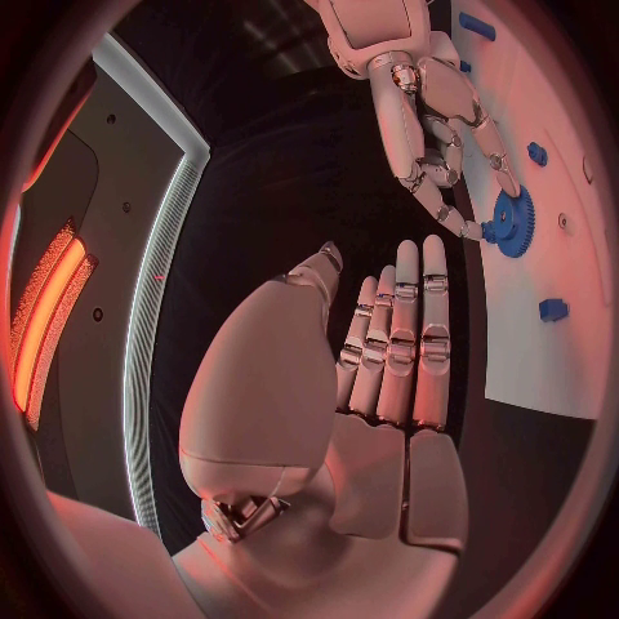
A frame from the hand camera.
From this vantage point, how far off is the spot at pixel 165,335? About 92.8 centimetres
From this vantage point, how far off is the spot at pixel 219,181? About 109.2 centimetres
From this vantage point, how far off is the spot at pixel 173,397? About 80.7 centimetres
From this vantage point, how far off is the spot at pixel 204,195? About 112.2 centimetres
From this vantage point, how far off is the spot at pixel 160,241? About 100.5 centimetres
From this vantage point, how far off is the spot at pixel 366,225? About 68.0 centimetres
